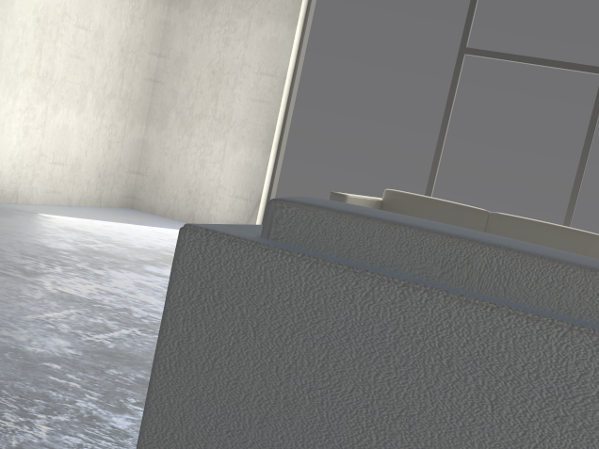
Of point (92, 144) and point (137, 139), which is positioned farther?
point (137, 139)

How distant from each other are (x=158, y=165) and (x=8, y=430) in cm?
539

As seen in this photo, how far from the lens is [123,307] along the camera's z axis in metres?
3.26

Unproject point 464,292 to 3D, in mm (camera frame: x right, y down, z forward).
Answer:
(193, 79, 976)

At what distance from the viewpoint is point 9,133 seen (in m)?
5.63

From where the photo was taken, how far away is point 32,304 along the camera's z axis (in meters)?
2.98

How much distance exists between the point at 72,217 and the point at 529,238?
308 centimetres

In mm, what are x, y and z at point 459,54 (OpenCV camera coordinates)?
(1183, -1261, 6311)

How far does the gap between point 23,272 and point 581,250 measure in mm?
2627

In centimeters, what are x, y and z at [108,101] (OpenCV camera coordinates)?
(-150, -97, 658)

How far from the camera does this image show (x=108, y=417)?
200cm

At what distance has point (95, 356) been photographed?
2.50 metres

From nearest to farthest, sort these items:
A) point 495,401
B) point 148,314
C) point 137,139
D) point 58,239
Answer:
point 495,401 → point 148,314 → point 58,239 → point 137,139

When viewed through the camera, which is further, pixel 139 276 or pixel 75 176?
pixel 75 176

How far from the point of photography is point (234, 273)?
1051mm

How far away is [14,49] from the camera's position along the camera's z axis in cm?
551

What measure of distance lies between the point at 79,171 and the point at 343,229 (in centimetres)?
565

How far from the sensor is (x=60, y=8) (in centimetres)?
584

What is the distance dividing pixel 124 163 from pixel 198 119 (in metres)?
0.72

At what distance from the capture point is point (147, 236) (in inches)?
218

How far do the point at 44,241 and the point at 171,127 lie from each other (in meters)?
2.74

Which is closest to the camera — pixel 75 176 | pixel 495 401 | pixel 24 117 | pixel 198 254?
pixel 495 401

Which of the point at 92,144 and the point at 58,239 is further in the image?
the point at 92,144
